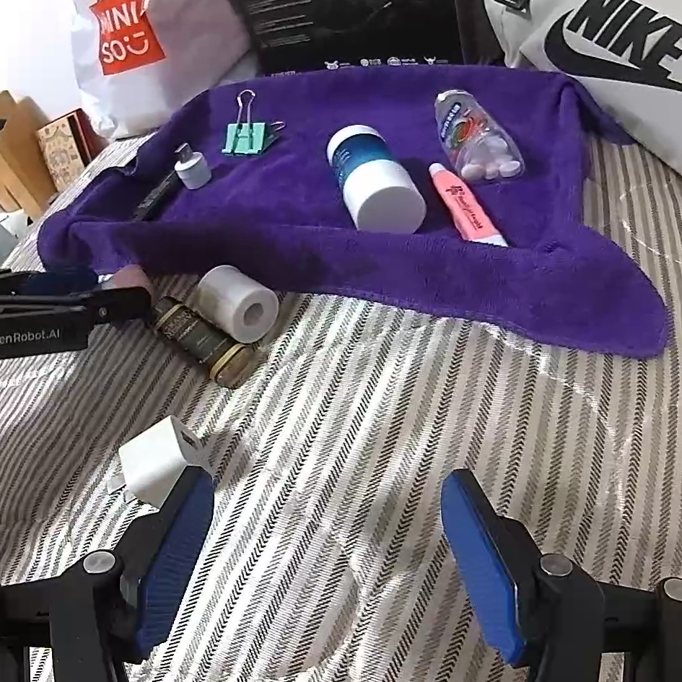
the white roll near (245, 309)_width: 26 millimetres.
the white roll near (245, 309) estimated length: 41 millimetres.
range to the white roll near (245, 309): 197 millimetres.
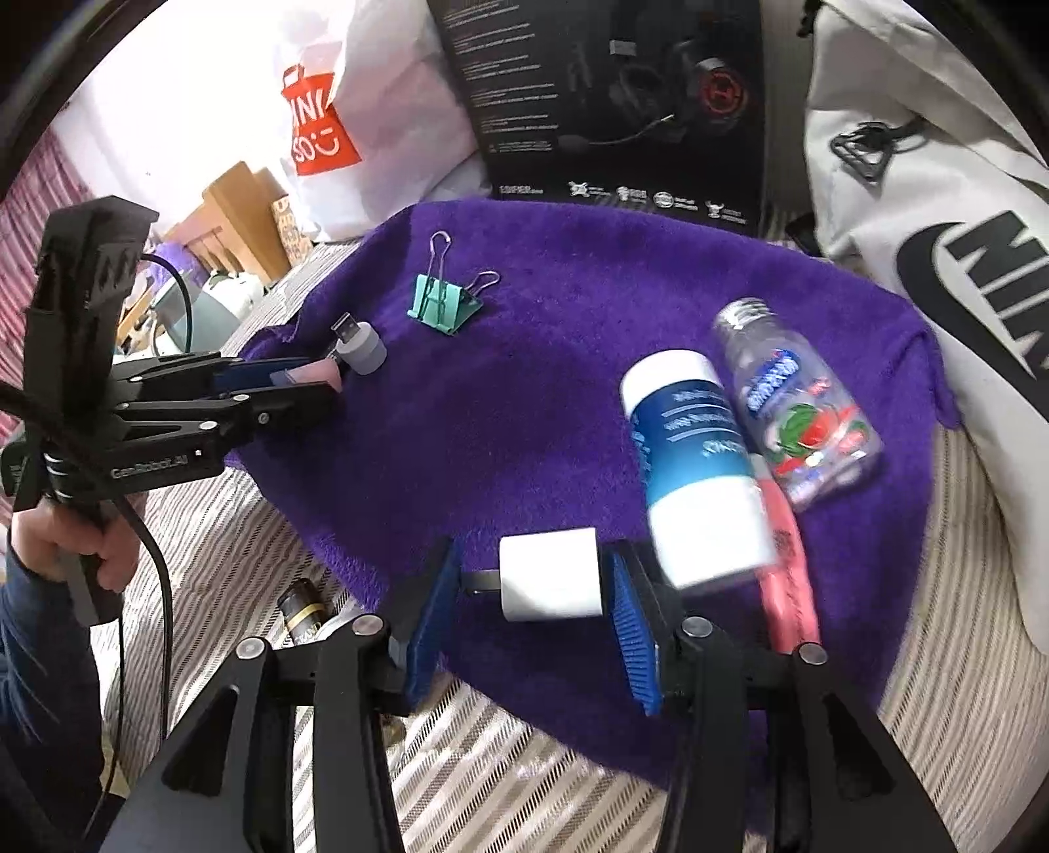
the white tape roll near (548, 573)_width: 28 millimetres.
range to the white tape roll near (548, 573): 107 millimetres.
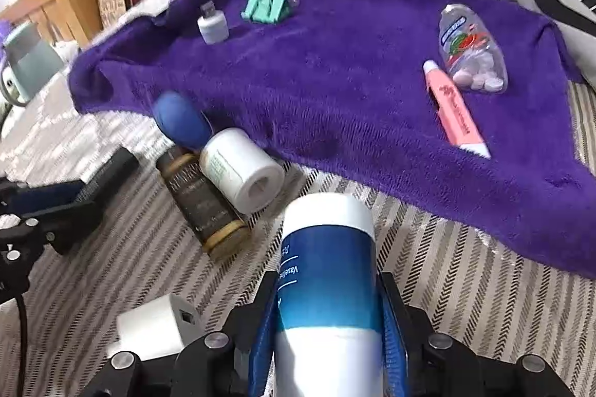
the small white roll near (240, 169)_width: 26 millimetres.
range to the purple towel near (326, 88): 186 millimetres.
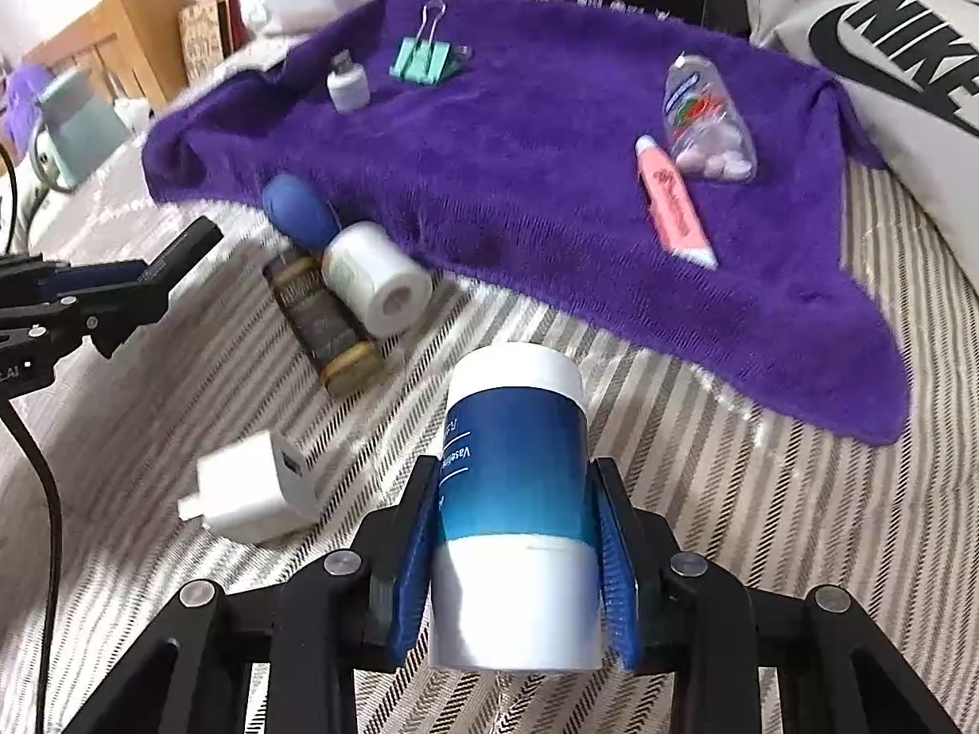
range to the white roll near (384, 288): 153 millimetres.
